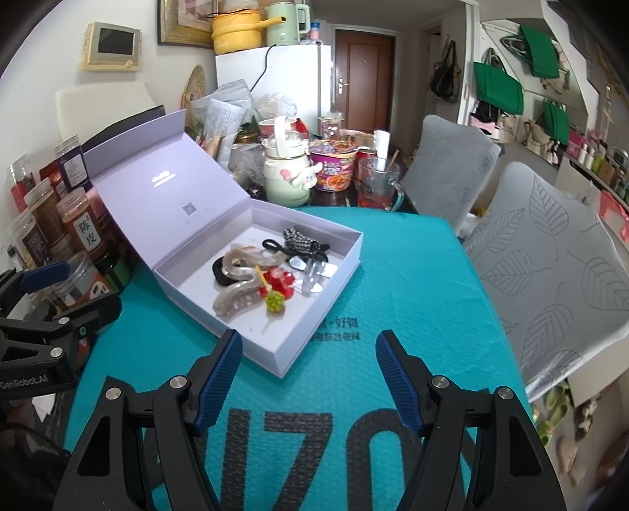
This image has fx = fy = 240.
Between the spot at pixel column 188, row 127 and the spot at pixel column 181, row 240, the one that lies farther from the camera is the spot at pixel column 188, row 127.
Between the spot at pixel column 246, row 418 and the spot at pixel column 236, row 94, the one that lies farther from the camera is the spot at pixel column 236, row 94.
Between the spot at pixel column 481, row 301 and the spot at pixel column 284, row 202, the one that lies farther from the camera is the spot at pixel column 284, row 202.
